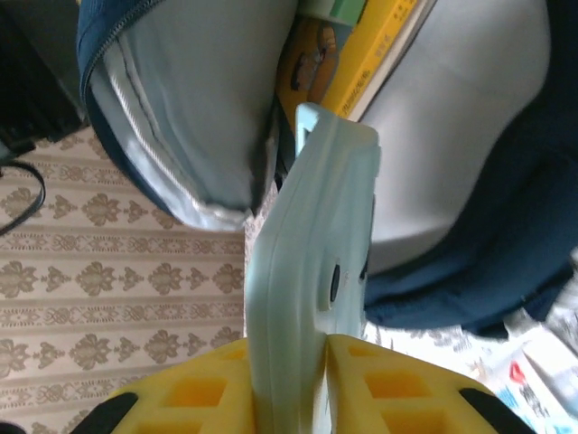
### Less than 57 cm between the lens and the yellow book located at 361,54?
Yep.

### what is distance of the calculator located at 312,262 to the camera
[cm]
6.7

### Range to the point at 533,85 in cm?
19.3

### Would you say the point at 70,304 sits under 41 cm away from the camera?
Nope.

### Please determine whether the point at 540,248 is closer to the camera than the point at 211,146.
Yep.

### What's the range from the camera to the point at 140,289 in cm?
73.5

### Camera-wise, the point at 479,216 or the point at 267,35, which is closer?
point at 479,216

